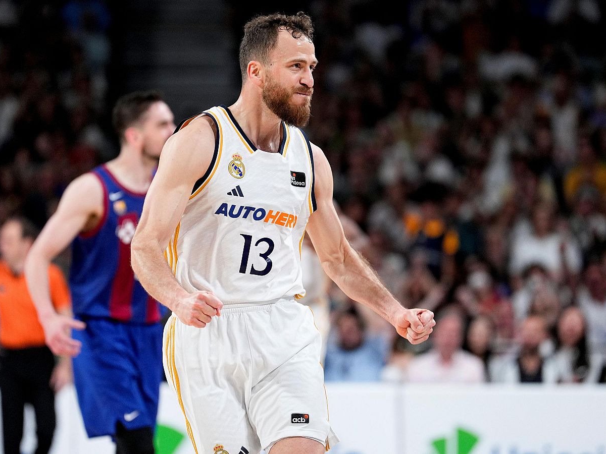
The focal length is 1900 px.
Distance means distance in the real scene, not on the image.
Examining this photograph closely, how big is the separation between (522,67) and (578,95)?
1.40 m

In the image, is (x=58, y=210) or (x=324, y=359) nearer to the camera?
(x=58, y=210)

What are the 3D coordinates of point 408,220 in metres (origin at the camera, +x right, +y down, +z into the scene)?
(1.44, -0.09, 26.06)

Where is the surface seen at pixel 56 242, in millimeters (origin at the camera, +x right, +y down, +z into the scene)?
(-1545, 97, 11903)

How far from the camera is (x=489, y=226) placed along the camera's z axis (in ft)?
84.4

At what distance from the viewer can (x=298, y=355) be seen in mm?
8484

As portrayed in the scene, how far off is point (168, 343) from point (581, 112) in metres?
21.3

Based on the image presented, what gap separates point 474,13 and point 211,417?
83.3ft

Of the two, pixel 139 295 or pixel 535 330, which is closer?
pixel 139 295

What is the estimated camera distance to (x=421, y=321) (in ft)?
27.3

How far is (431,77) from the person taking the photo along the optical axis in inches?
1232

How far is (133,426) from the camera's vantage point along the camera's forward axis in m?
11.5

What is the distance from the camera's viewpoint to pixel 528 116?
1156 inches

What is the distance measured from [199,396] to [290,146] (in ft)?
4.59

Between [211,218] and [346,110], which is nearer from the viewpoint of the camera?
[211,218]

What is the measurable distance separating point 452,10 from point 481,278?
37.9 feet

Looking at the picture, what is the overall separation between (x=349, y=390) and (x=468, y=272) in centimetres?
735

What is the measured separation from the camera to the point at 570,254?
24.4m

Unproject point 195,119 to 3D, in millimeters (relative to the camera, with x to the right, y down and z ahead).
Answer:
(-487, -485, 8575)

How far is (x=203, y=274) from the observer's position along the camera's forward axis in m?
8.55

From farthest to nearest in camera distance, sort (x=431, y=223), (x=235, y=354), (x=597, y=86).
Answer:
(x=597, y=86), (x=431, y=223), (x=235, y=354)

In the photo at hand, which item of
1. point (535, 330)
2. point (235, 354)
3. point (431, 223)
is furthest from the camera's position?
point (431, 223)

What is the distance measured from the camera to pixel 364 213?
26476 millimetres
